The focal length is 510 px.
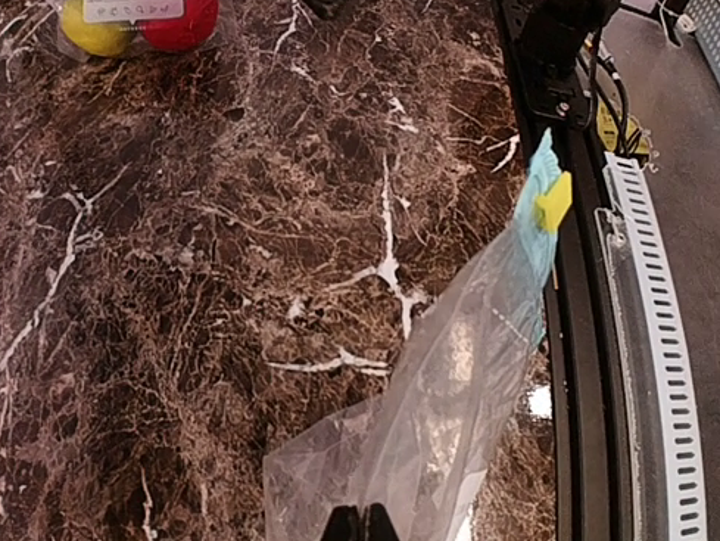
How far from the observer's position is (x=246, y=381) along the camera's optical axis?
0.283 metres

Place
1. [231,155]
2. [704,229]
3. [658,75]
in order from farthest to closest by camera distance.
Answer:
[658,75]
[704,229]
[231,155]

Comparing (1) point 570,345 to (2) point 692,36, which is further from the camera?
(2) point 692,36

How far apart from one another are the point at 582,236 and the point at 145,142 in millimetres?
350

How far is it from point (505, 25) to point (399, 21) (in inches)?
4.78

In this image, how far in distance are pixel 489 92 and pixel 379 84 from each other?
105mm

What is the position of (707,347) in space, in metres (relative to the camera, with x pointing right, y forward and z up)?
(0.276, 0.334, -0.062)

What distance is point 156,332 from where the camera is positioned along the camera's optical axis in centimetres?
28.8

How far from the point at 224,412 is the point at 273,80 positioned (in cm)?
27.7

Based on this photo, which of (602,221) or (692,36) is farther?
(692,36)

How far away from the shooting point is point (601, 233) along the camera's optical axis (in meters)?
0.371

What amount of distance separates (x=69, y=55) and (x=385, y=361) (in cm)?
39.9

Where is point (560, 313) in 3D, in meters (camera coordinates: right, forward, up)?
(0.142, 0.340, -0.031)

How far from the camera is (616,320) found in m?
0.334

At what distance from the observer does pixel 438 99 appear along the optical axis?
0.421 metres

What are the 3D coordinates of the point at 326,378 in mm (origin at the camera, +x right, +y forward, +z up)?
(-20, 290, -63)

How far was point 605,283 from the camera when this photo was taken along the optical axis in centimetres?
35.0

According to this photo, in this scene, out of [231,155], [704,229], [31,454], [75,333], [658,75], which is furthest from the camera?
[658,75]

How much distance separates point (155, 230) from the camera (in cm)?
32.1

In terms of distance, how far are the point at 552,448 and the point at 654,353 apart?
4.51 inches

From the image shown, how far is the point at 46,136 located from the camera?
0.348 meters

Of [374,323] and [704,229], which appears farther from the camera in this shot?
[704,229]

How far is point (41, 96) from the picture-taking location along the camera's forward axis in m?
0.368
